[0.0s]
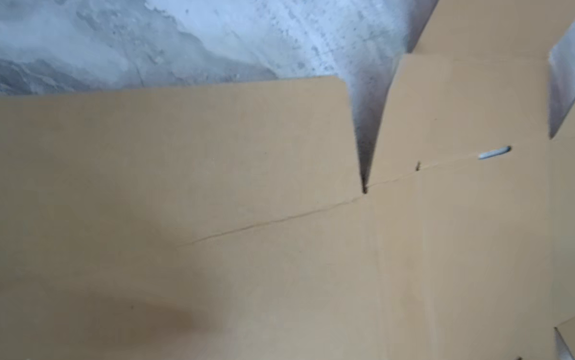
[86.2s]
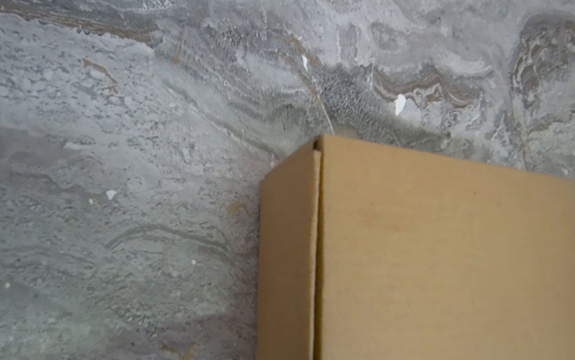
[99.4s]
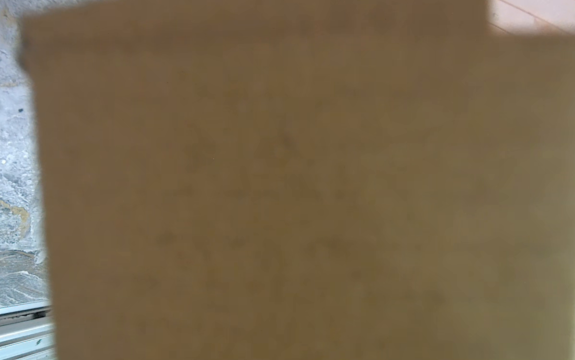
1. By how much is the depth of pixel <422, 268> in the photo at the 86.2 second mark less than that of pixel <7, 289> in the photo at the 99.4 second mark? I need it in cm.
14
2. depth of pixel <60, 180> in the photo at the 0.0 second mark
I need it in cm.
9
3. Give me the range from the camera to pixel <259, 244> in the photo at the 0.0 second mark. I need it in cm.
12
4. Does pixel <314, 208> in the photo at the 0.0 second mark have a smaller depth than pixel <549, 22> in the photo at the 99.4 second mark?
Yes.
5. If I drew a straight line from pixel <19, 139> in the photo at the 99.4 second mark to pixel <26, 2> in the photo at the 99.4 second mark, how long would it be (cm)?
8
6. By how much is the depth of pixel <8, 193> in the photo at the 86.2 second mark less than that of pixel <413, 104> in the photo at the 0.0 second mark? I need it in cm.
3
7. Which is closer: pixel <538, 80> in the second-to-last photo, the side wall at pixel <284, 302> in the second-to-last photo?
side wall at pixel <284, 302> in the second-to-last photo
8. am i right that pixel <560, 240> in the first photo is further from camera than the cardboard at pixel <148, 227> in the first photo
Yes.
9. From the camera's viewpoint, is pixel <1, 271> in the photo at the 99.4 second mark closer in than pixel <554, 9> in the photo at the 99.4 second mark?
Yes.
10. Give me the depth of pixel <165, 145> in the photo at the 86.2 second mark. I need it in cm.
14
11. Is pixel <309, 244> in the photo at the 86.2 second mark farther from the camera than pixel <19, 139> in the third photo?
No.
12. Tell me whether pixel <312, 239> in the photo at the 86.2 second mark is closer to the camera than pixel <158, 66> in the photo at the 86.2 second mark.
Yes.
